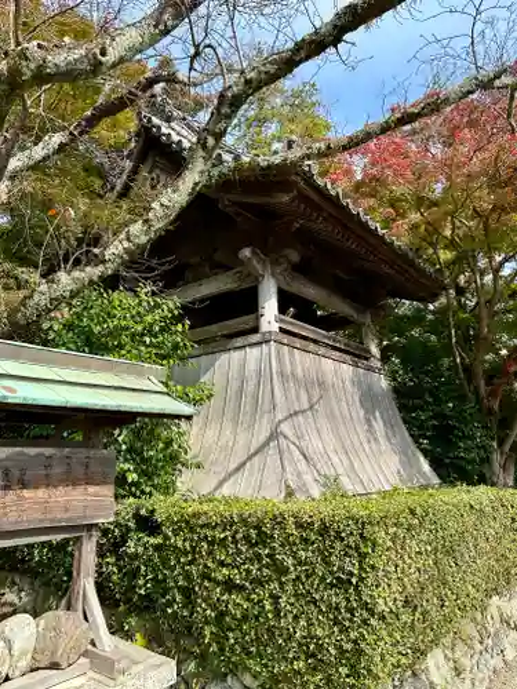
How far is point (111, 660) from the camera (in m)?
2.896
